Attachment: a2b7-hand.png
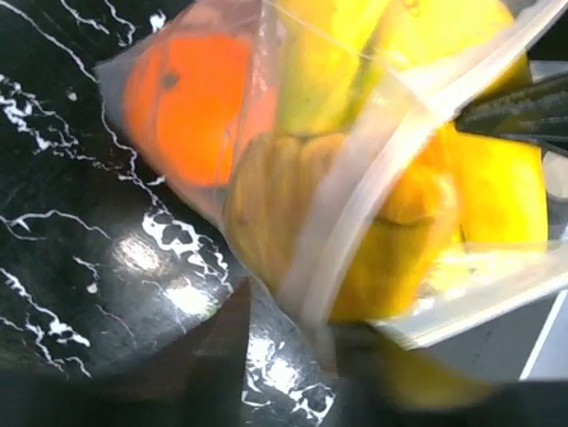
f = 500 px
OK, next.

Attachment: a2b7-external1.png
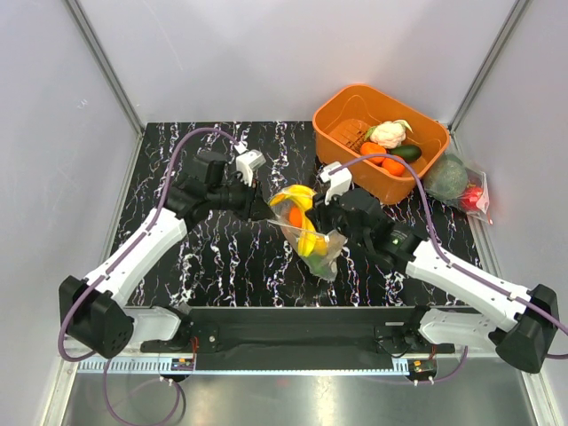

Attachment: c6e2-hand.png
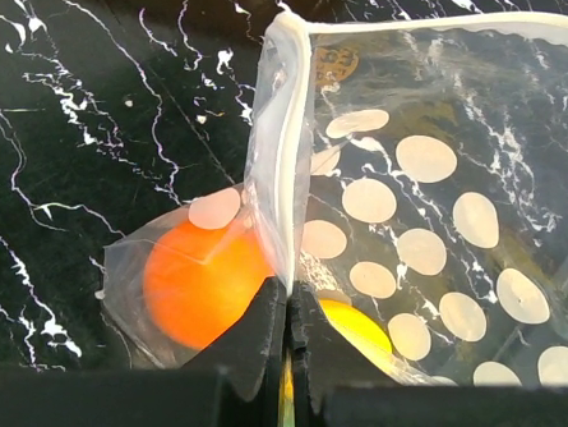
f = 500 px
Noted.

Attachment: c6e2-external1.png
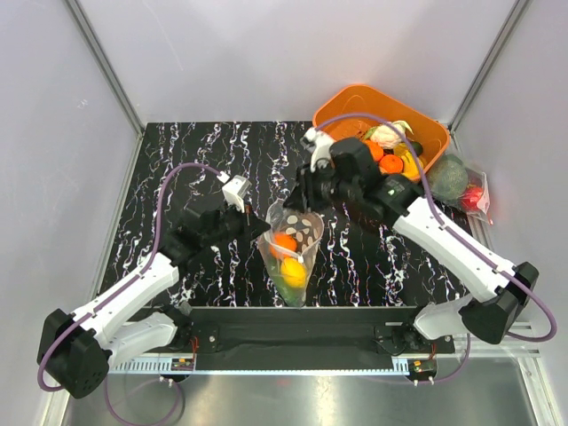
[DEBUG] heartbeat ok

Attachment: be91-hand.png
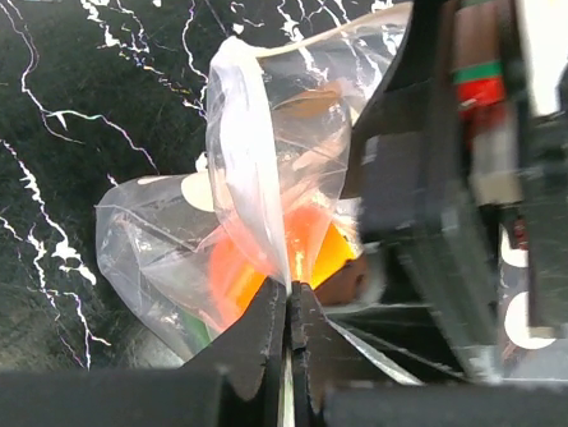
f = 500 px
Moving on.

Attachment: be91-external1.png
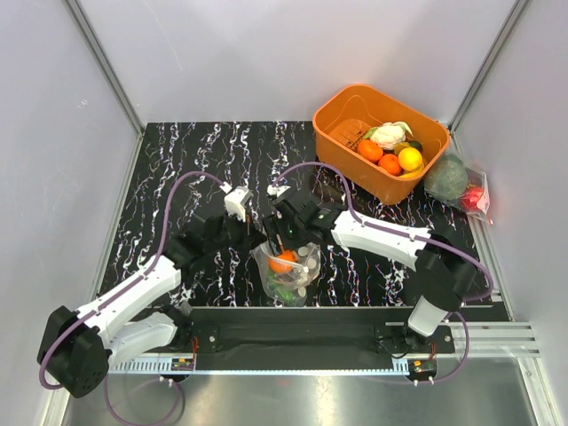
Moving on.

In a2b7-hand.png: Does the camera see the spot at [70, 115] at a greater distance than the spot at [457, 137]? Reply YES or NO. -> YES
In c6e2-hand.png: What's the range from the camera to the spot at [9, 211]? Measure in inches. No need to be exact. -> 11in
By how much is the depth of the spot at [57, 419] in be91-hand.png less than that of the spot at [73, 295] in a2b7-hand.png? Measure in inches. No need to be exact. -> 11in
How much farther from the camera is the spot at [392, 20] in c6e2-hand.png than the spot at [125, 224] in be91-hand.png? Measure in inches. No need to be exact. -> 8in
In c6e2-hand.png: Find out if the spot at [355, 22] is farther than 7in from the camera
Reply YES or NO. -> YES
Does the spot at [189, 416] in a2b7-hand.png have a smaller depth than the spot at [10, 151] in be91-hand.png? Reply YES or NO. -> YES
